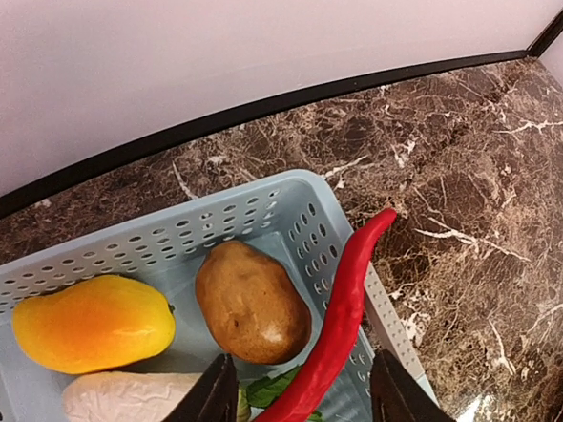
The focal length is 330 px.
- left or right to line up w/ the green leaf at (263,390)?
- Left.
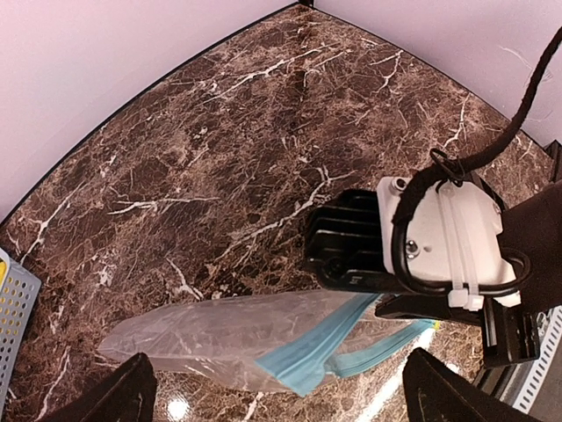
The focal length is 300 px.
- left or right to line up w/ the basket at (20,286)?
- Left.
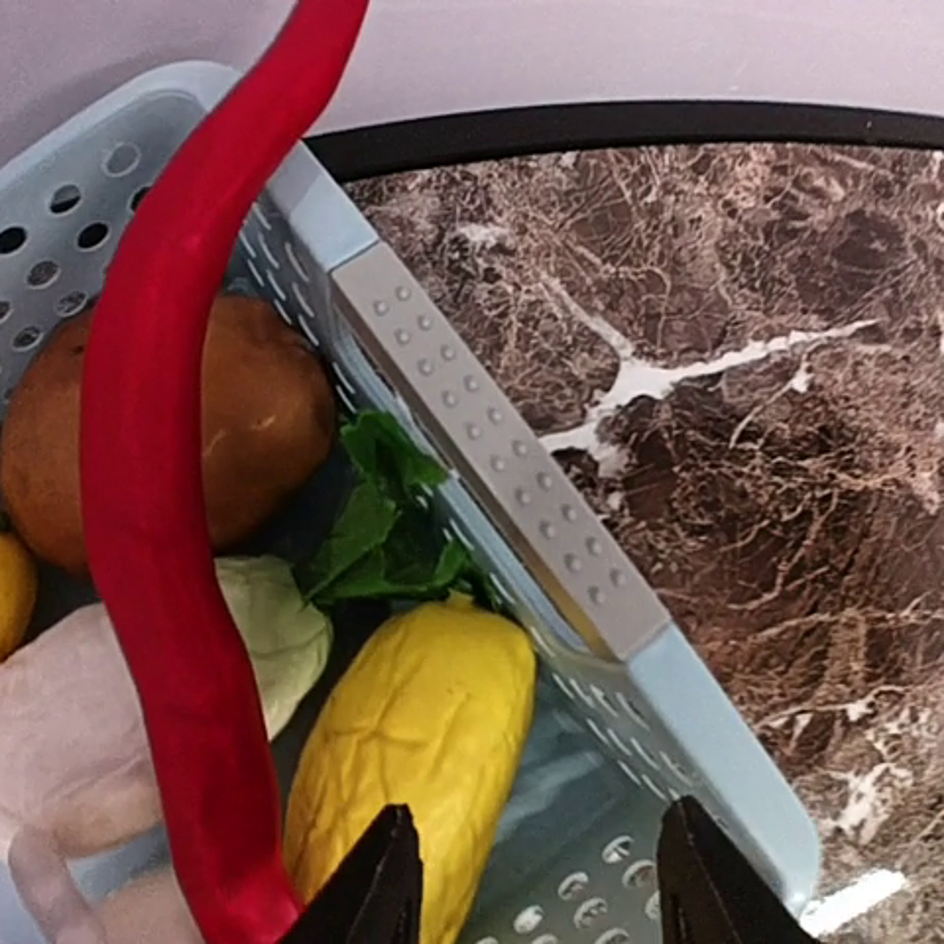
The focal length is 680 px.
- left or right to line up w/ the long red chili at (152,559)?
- Left.
